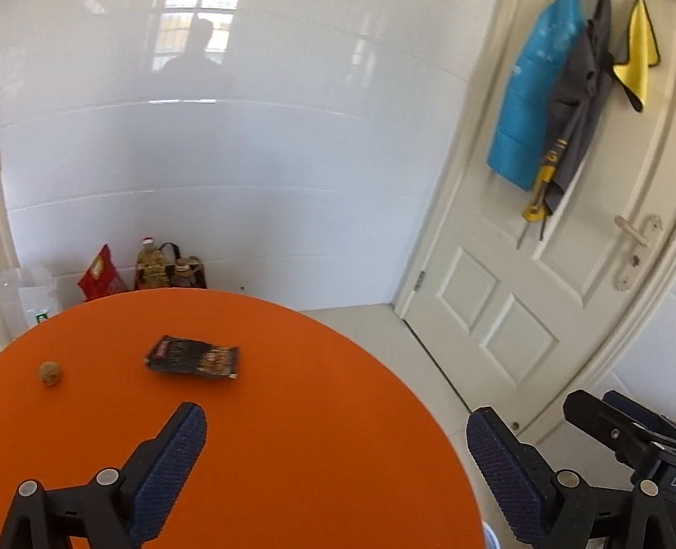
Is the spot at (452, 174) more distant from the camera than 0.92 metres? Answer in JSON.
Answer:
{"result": true}
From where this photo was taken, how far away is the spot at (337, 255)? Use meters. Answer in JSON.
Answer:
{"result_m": 1.31}
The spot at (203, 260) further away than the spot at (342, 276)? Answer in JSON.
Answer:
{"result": false}
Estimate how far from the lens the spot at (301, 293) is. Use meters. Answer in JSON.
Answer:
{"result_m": 1.39}
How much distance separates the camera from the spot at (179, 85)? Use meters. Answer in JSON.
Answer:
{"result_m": 0.77}
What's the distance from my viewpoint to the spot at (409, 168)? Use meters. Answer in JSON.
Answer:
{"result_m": 1.16}
